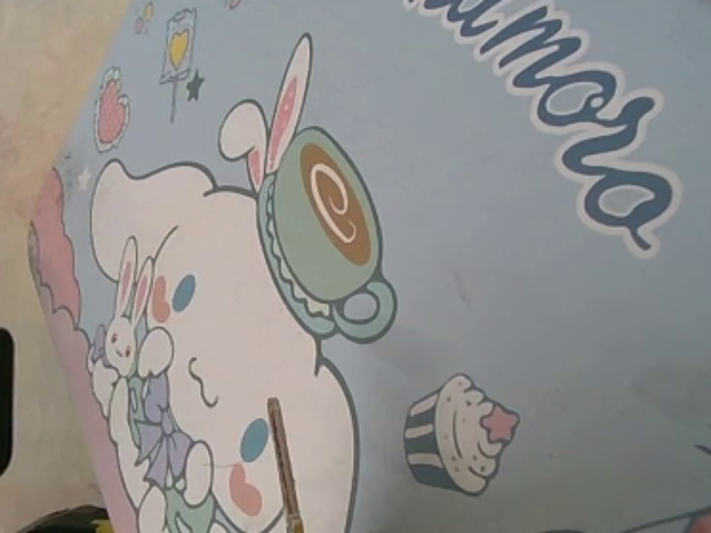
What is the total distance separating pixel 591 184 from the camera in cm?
9.1

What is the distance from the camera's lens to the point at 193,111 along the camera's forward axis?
0.495 feet

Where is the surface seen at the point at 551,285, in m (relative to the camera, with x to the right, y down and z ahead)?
(0.023, 0.002, 0.091)

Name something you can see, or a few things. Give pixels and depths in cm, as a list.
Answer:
- key (287, 476): 10.8 cm

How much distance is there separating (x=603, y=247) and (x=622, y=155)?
0.036ft

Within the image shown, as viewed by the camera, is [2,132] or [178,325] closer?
[178,325]

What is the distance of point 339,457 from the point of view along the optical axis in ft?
0.351

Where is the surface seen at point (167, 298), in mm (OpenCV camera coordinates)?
(-37, 6, 144)

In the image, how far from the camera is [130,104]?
16.9 centimetres

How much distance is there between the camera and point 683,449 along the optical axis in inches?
3.09

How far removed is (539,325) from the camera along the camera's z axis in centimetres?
9.0

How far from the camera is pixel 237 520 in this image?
11.8 cm

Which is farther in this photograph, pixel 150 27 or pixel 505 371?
pixel 150 27

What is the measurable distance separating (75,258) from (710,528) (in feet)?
0.470

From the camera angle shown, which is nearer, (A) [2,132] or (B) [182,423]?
(B) [182,423]

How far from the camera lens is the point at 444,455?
96mm

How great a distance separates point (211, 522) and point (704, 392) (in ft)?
0.264

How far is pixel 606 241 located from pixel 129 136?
0.114 meters
